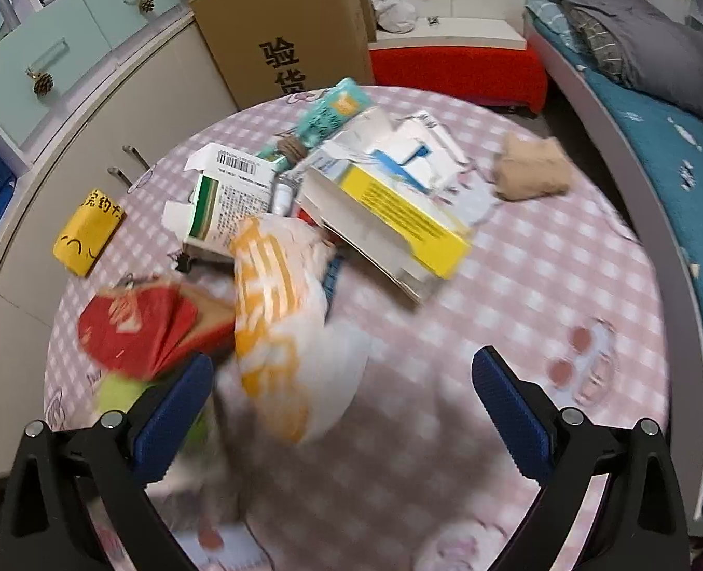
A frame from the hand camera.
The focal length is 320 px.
Query: Estimate depth: the spot at 147,210.
Result: 28.3cm.
Query: I need to know if the spot at 171,394 is closer than 4cm to the camera. Return a boolean.
Result: False
Query: Determine whether the spot at 205,489 is located at a distance greater than 34cm from the camera. Return a boolean.
Result: False
Query: what is distance of the spot at 550,60 to the camera
Result: 88.4cm.
Query: How much is the distance from the spot at 550,60 to the spot at 470,265?
Result: 136.5cm.
Query: How far is the spot at 560,225 from the spot at 205,489?
Result: 28.4cm.
Query: I'd like to know the distance between the spot at 97,281 and the spot at 147,210.
Result: 9.4cm.
